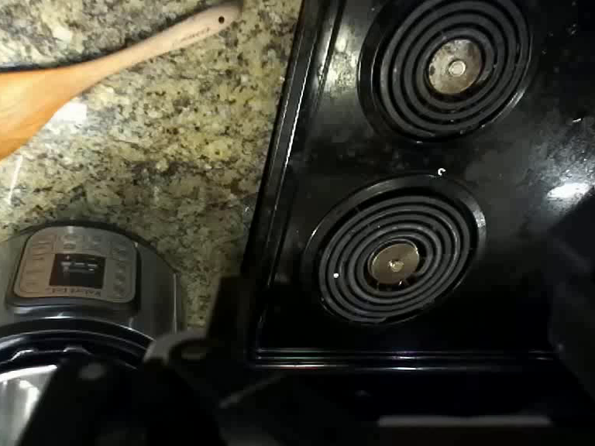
does the surface at (304,168) sit further than 100 centimeters away from the lens
no

Determine whether the surface at (150,325) is located at a distance greater than 30 centimeters from the camera.
yes

From where the camera is, is the surface at (283,49) the more distant one compared to the surface at (420,285)?
no

Looking at this photo, what's the depth of the surface at (521,43)? No need to be exact.
55 centimeters

Depth to the surface at (63,254), please. No need to be exact.
53 centimeters

how far between the surface at (304,168) and the surface at (204,217)
No need to be exact.
14 centimeters

Checking: how far is the surface at (204,217) from my camera right now? No need to be exact.
66 centimeters

Judging from the image, how far is the surface at (521,43) from the surface at (63,254)? No need to be exact.
48 centimeters

